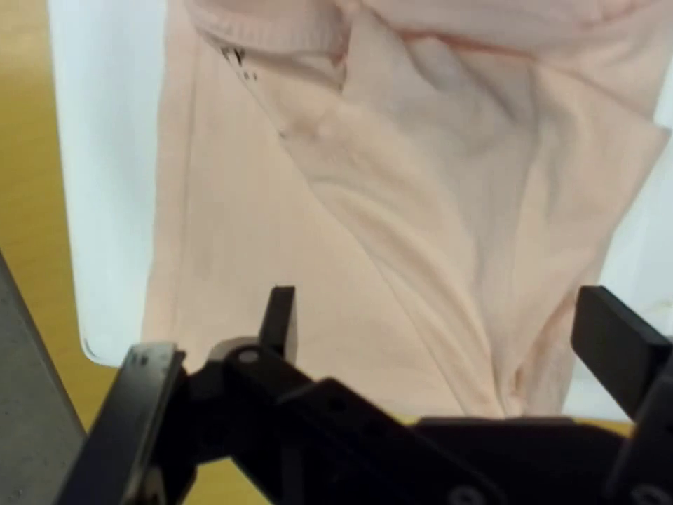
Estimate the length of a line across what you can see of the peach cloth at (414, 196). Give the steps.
Real size ≈ 25.1 cm
Endpoints: (157, 177), (623, 213)
Size in the image = sqrt((623 - 157)^2 + (213 - 177)^2) = 467 px
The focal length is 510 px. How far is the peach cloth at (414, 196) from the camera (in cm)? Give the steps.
Distance = focal length * real size / size in the image = 510 * 25.1 / 467 = 27.4 cm
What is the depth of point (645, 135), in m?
0.257
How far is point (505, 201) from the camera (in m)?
0.274
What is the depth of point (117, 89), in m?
0.275
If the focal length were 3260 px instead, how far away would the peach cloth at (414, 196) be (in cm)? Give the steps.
Distance = focal length * real size / size in the image = 3260 * 25.1 / 467 = 175.2 cm
